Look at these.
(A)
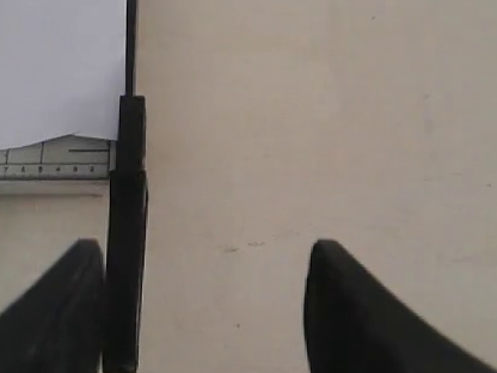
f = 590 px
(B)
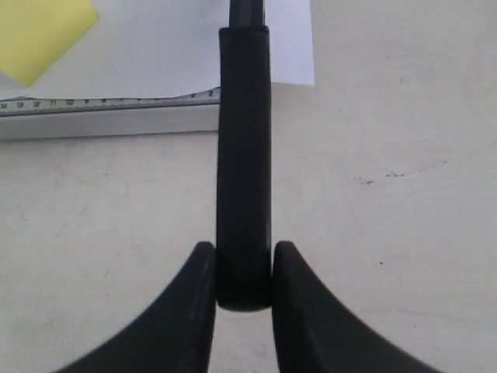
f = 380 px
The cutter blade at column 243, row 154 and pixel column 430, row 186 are 14.1 centimeters apart.
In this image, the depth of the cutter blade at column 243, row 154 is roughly 11.0 centimeters.
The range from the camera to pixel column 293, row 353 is 6.5 centimeters.
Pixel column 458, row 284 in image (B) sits 19.4 centimeters from the camera.
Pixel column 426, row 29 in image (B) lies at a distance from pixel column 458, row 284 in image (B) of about 14.5 centimeters.
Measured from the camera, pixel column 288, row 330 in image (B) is 7.3 centimeters away.
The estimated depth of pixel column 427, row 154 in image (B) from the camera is 21.2 centimeters.
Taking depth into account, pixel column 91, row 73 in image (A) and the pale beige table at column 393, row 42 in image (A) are 21.8 centimeters apart.
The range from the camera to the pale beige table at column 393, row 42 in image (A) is 42.7 centimeters.
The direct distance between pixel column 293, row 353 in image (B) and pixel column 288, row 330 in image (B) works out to 0.9 centimeters.
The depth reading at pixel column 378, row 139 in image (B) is 21.8 centimeters.
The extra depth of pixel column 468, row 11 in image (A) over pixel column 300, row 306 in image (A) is 6.4 centimeters.
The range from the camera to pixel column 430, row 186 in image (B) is 20.7 centimeters.
